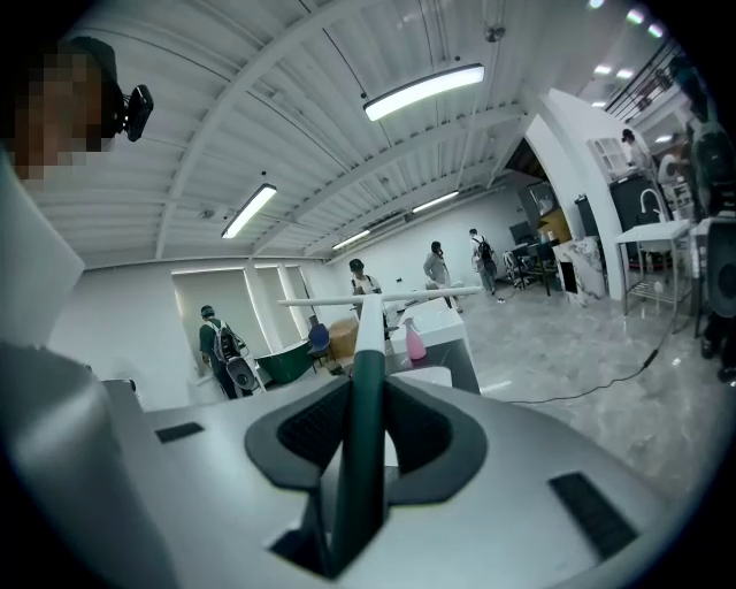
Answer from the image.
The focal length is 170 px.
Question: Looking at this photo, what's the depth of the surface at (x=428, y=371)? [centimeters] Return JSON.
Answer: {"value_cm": 65.7}

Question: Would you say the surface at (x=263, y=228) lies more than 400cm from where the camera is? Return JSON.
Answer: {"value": false}

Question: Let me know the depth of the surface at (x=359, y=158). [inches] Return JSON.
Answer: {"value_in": 80.3}

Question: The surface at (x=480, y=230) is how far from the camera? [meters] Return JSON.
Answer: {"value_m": 3.935}

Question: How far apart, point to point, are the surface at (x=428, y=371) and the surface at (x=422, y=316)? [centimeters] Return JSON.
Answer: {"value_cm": 153.3}

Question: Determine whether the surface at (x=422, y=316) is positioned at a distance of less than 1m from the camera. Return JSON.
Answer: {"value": false}

